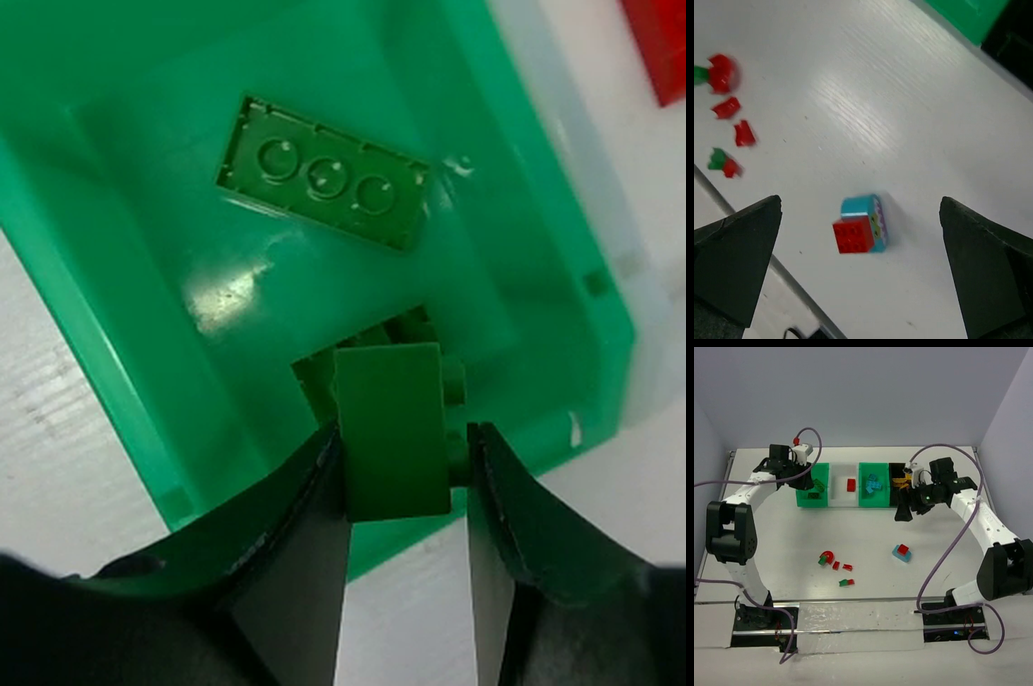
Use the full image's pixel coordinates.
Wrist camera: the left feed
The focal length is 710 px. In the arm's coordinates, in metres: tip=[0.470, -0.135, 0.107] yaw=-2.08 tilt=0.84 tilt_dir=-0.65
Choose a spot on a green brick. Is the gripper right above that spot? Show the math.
Green brick: at (391, 422)
Where the gripper would land: (411, 432)
Gap right in the image: about -0.006 m
Gap up in the image: about 0.005 m
Image right, in the arm's axes = (cos(yaw), sin(yaw)) = (cos(-2.08), sin(-2.08)) = (-0.487, -0.873)
Image up, in the arm's axes = (-sin(yaw), cos(yaw)) = (0.873, -0.487)
Move = gap right * image right + gap up * image up = -0.006 * (-0.487, -0.873) + 0.005 * (0.873, -0.487) = (0.007, 0.003) m
Goal = tip + move = (0.470, -0.135) + (0.007, 0.003) = (0.477, -0.132) m
Distance to move = sqrt(0.007^2 + 0.003^2) = 0.008 m
Lined up (within 0.02 m)? 0.008 < 0.02, so yes
